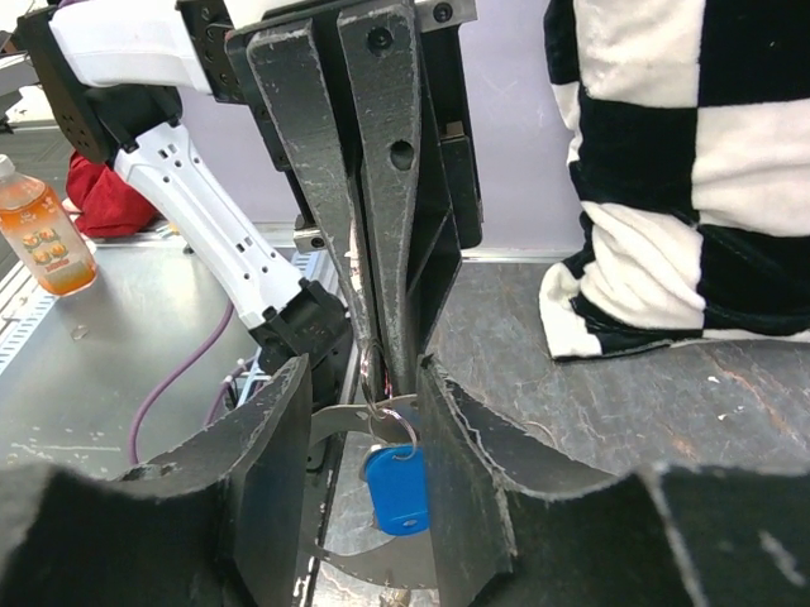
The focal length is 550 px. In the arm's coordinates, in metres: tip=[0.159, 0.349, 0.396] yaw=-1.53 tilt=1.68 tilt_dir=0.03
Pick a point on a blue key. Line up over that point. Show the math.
Blue key: pixel (392, 468)
Spot straight below the gripper: (372, 421)
Offset right in the picture ≈ 0.006 m
Offset up in the picture ≈ -0.008 m
Picture right, in the arm's axes = (cos(yaw), sin(yaw)) = (cos(-1.53), sin(-1.53)) = (0.041, -0.999)
Picture up, in the arm's axes = (-sin(yaw), cos(yaw)) = (0.999, 0.041)
Move = offset right × picture right + offset up × picture up = 0.006 × (0.041, -0.999) + (-0.008) × (0.999, 0.041) = (-0.008, -0.006) m
New position = tip + move = (0.159, 0.349) + (-0.008, -0.006) = (0.151, 0.343) m
Distance to move = √((-0.008)² + (-0.006)²) = 0.010 m
Lined up to begin with (within 0.02 m)? 0.010 < 0.02, so yes
